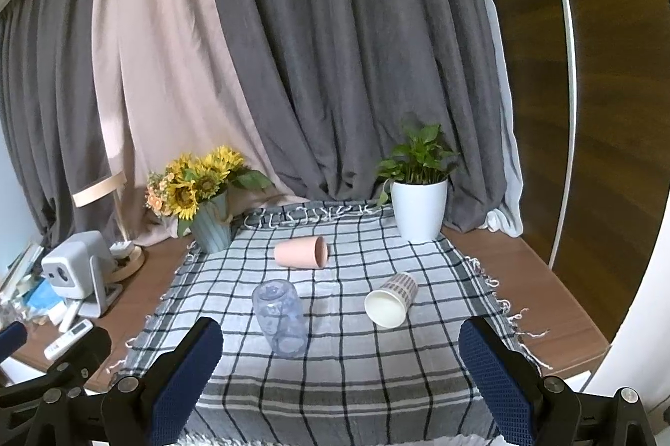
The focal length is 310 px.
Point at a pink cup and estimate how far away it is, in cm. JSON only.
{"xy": [298, 252], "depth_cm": 66.4}
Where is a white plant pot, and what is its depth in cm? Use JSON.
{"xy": [417, 204], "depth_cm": 68.3}
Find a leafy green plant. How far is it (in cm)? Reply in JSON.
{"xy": [417, 161], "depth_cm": 64.5}
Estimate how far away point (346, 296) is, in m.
0.59
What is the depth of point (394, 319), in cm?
49.3
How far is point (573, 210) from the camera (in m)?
0.48
